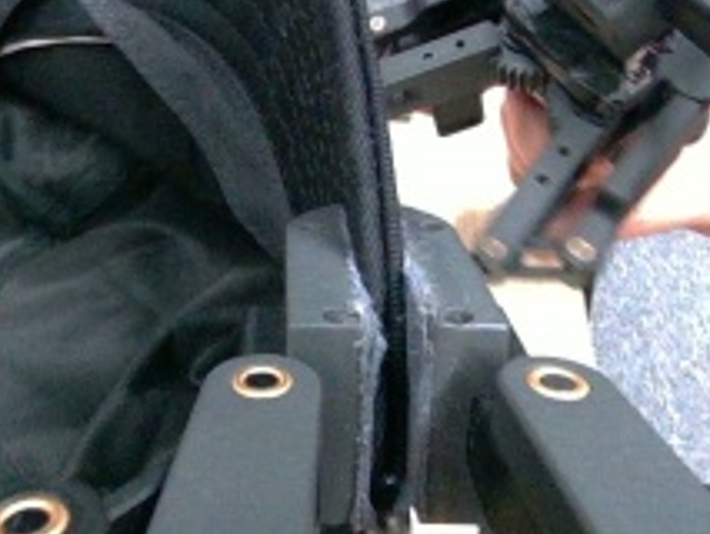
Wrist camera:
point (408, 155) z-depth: 34.6 centimetres
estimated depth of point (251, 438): 6.5 centimetres
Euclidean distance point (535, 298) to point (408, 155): 9.1 centimetres
